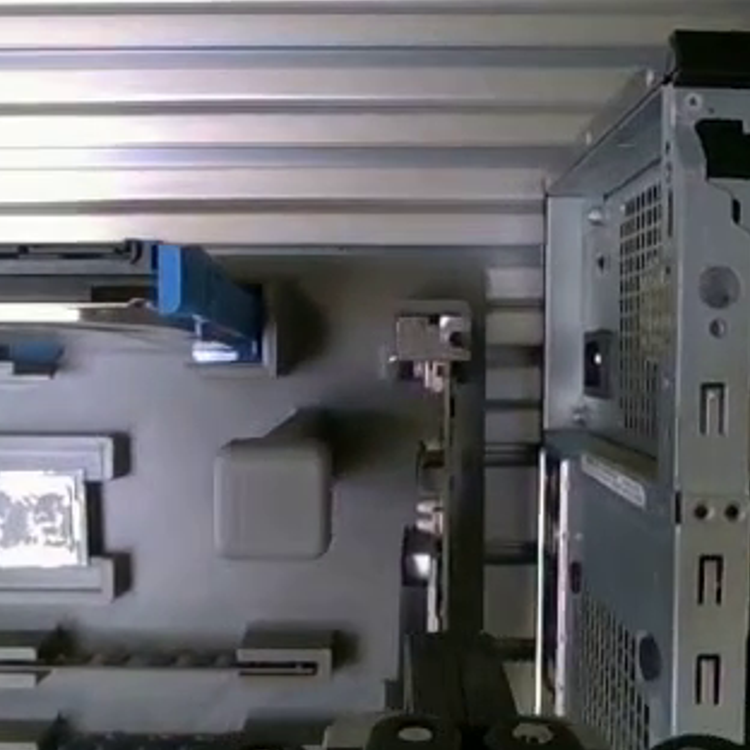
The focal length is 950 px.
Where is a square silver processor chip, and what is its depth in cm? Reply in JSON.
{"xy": [34, 506], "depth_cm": 36.1}
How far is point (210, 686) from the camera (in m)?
0.373
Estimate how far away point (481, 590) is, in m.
0.380
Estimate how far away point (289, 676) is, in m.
0.355
